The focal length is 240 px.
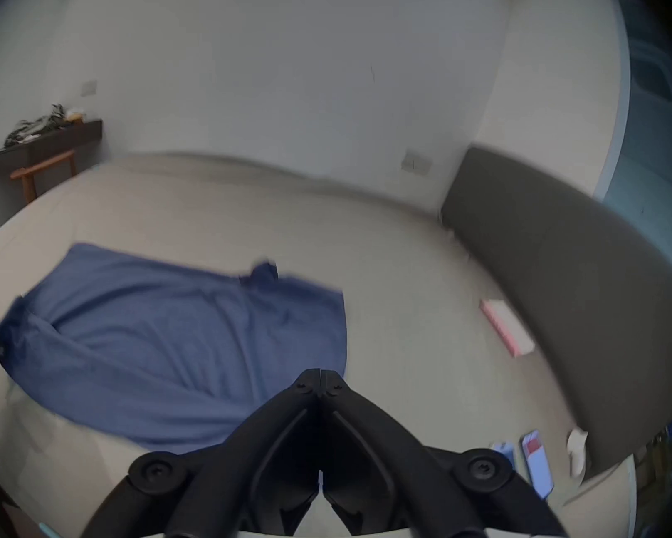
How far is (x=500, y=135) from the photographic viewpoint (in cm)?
90.8

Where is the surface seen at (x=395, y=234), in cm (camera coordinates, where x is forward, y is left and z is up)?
(87.7, -22.5, 12.9)

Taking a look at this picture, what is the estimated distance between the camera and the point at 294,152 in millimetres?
1140

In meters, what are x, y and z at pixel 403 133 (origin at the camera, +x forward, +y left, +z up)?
(1.104, -0.367, 0.716)

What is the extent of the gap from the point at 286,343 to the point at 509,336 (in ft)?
2.048

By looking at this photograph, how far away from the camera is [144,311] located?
1.033 ft

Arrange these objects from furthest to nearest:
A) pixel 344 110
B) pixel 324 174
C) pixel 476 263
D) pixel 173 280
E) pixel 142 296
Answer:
pixel 324 174 → pixel 344 110 → pixel 476 263 → pixel 173 280 → pixel 142 296

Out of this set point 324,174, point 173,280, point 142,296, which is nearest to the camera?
point 142,296

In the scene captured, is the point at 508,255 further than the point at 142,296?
Yes

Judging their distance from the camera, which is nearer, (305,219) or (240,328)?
(240,328)

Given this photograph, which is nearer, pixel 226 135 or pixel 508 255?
pixel 508 255

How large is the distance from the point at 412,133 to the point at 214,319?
1265 millimetres

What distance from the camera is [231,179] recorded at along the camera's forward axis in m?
0.899

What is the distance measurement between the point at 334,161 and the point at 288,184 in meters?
0.336

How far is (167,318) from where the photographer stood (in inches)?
12.70

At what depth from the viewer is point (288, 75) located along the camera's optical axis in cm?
89.6

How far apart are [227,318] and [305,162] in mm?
1046

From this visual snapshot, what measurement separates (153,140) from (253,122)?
64.1 cm

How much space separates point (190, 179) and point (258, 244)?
1.826 feet

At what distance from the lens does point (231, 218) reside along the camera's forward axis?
63.9 cm

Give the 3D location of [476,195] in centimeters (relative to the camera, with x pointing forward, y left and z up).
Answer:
(102.7, -71.0, 36.6)

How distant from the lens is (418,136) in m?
1.113

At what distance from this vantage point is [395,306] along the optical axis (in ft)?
1.755
